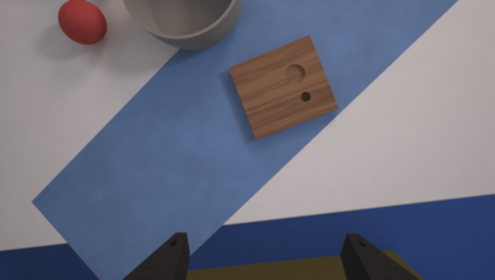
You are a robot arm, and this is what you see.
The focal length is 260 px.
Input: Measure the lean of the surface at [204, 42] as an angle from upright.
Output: 6°.
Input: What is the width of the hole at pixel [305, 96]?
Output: 0.013m.
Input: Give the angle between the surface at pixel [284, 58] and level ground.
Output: 0°.
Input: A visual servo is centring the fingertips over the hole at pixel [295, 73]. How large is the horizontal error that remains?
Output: 0.140m.
